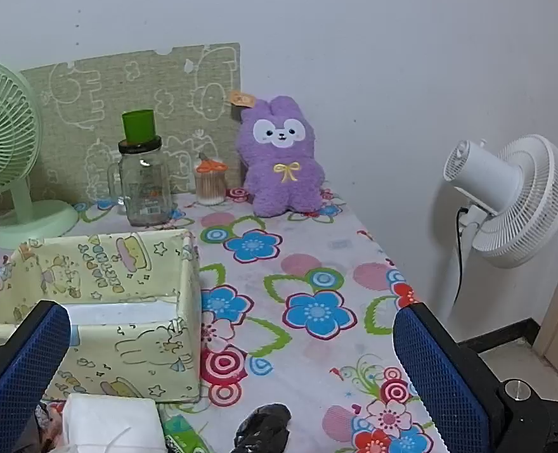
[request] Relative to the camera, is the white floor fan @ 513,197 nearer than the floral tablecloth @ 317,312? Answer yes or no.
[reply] No
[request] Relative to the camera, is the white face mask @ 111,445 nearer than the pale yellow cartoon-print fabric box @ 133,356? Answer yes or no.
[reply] Yes
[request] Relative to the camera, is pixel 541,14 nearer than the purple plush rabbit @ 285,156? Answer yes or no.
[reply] No
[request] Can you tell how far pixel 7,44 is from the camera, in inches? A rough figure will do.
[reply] 22 in
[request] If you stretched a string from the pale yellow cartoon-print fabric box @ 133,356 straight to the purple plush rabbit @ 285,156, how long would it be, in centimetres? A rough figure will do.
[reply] 44 cm
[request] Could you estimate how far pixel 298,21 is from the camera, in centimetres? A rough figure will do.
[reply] 65 cm
